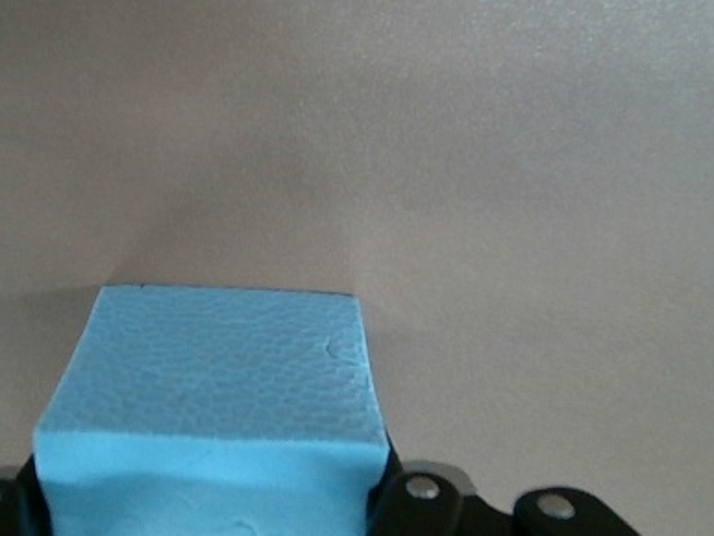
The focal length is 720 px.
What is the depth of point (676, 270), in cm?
16.8
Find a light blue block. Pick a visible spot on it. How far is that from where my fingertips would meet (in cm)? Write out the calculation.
Where the fingertips would meet: at (221, 422), depth ≈ 16.4 cm
Light blue block: at (213, 440), depth ≈ 12.2 cm
Forward = object depth − fingertip depth = 12.2 − 16.4 = -4.2 cm
Right of the fingertips ≈ 0.1 cm
Down from the fingertips ≈ -1.2 cm
Distance = √(forward² + right² + down²) = √((-4.2)² + 0.1² + (-1.2)²) = 4.4 cm
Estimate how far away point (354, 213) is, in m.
0.16
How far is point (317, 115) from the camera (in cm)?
15.8
